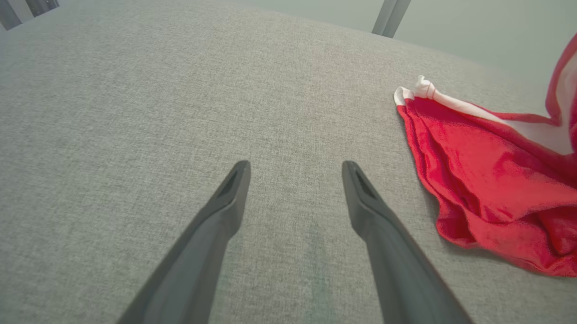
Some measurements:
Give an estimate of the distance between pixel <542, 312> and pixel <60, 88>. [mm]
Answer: 344 mm
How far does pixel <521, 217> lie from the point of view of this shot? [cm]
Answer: 15.5 cm
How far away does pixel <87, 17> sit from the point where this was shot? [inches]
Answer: 8.9 in
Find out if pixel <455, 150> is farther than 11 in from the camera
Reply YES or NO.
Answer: NO
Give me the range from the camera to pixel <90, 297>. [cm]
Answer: 9.8 cm
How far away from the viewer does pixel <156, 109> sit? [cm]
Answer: 16.0 cm
